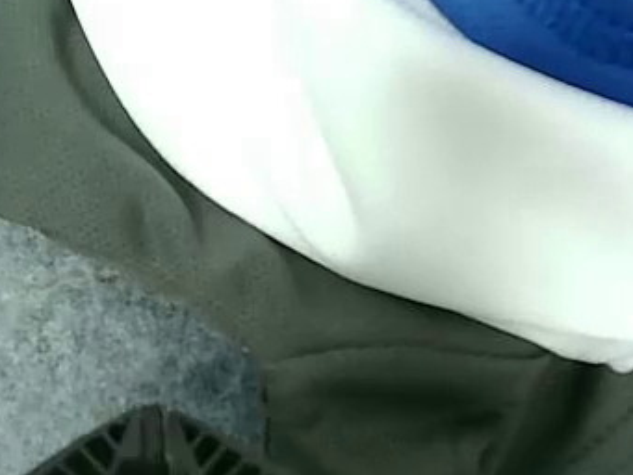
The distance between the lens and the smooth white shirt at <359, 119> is 0.12 m.
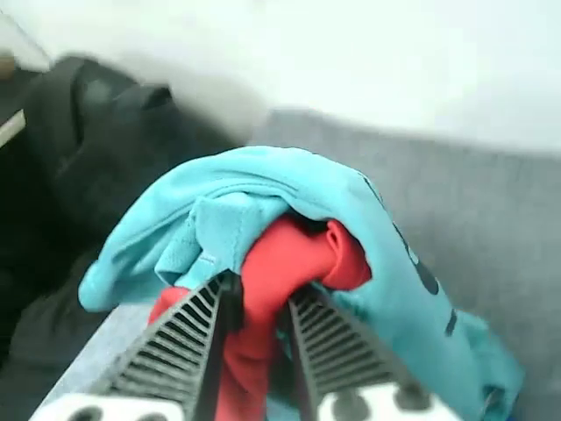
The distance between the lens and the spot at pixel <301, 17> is 0.48 m.
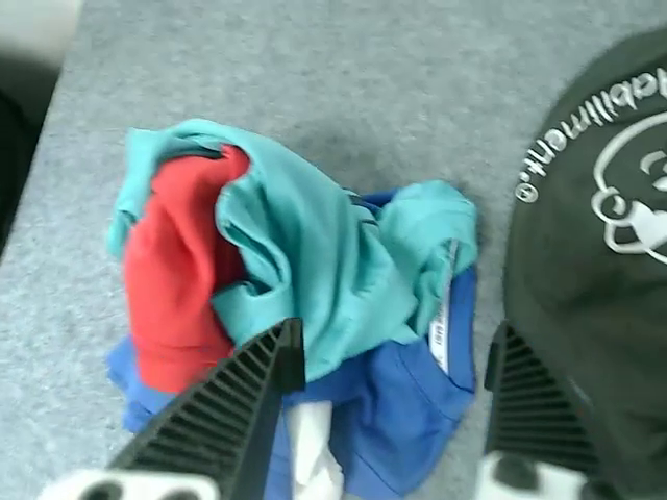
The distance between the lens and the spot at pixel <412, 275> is 0.30 m.
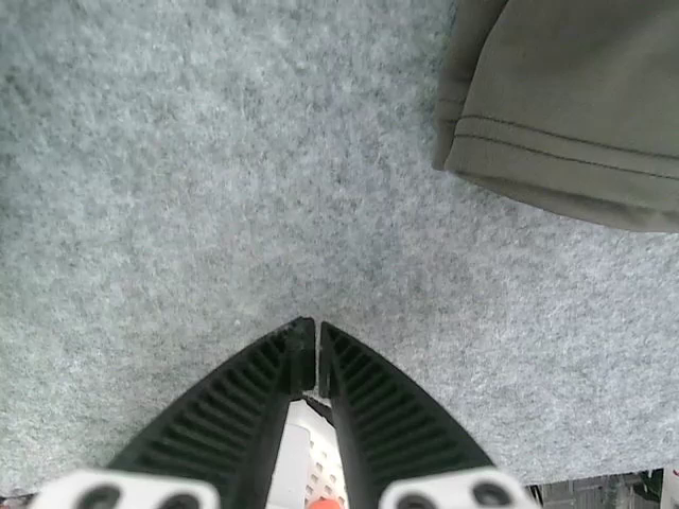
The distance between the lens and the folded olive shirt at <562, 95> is 0.17 m.
